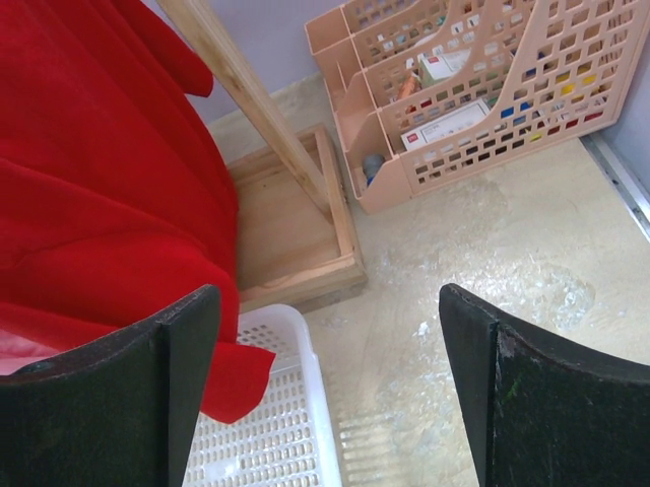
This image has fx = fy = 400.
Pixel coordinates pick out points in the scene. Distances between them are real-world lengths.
> Distance, the point at x=468, y=124 to the point at x=486, y=276?
roughly 7.4 inches
> Distance, the point at x=84, y=152 to the point at x=21, y=200?
roughly 3.5 inches
> Distance, the point at x=421, y=166 to the point at x=401, y=234?
roughly 3.4 inches
